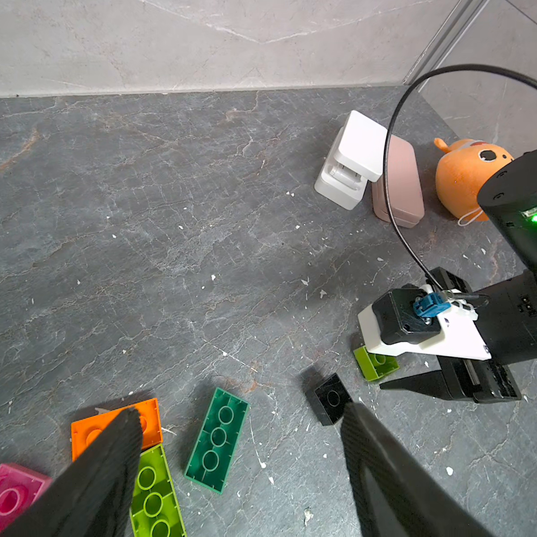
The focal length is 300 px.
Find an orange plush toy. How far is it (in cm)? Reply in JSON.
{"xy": [458, 179], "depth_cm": 44.2}
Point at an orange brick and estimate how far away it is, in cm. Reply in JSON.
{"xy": [153, 419], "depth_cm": 24.6}
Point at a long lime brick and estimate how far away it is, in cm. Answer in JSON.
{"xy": [154, 500], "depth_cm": 21.5}
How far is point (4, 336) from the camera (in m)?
0.26
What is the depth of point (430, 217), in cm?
48.0
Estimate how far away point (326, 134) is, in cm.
51.2
